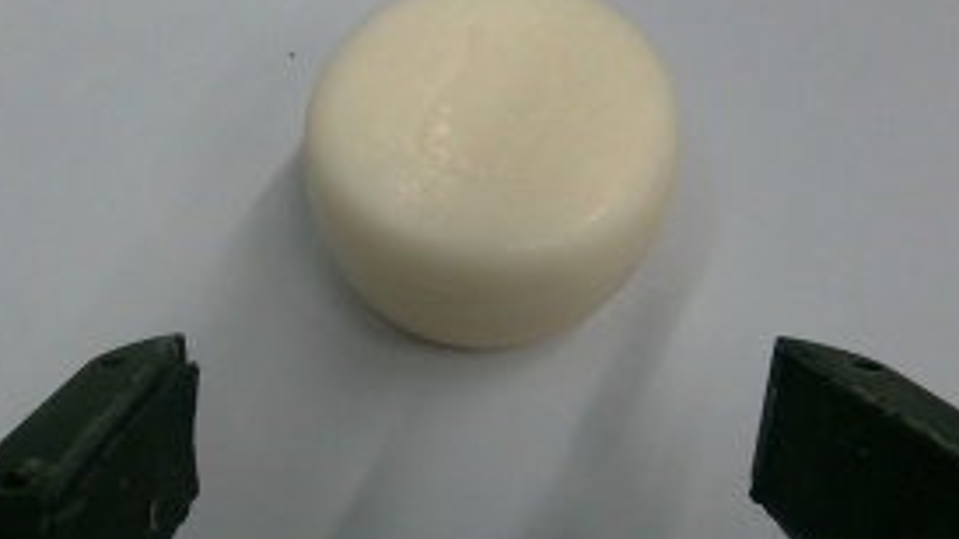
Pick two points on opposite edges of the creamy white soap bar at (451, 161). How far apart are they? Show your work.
Physical size ≈ 6.0 cm
Endpoints: (306, 161), (673, 161)
Size in the image = 673 − 306 = 367 px
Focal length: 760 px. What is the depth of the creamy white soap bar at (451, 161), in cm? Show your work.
Depth = focal length × physical size / size in the image = 760 × 6.0 / 367 = 12.4 cm
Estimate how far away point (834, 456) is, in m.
0.081
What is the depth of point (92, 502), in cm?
6.9
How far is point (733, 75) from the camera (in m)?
0.169
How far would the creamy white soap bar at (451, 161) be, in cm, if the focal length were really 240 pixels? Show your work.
Depth = focal length × physical size / size in the image = 240 × 6.0 / 367 = 3.9 cm
